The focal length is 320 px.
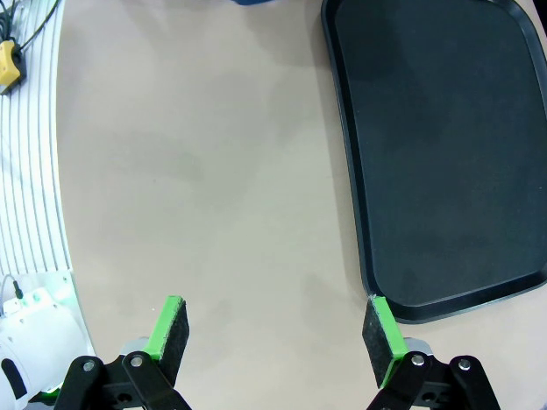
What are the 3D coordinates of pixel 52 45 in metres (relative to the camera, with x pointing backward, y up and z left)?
(-0.424, 0.294, 0.404)

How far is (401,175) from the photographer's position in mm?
270

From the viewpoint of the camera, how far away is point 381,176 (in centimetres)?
27.1

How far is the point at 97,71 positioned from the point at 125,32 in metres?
0.05

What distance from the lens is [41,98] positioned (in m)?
0.43

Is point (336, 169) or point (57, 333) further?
point (57, 333)

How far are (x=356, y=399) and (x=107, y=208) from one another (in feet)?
1.09

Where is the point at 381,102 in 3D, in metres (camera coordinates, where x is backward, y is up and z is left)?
(-0.267, 0.094, -0.098)

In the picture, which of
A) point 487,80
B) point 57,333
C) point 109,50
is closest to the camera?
point 487,80

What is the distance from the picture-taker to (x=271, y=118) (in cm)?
27.7

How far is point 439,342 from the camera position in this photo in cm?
28.1

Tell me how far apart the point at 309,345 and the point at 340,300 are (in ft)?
0.18

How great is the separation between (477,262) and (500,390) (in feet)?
0.65

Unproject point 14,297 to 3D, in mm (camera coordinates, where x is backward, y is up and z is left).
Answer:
(-403, -157, 454)

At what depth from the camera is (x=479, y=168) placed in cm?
26.4

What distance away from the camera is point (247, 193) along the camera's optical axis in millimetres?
282

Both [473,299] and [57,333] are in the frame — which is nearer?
[473,299]

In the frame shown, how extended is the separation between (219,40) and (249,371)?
1.085 feet

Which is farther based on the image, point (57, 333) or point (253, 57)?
point (57, 333)

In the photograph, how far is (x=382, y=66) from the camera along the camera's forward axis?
0.26m

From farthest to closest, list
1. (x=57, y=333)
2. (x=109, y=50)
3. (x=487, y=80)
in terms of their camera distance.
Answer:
1. (x=57, y=333)
2. (x=109, y=50)
3. (x=487, y=80)

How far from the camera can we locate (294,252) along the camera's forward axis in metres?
0.28

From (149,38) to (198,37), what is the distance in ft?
0.18
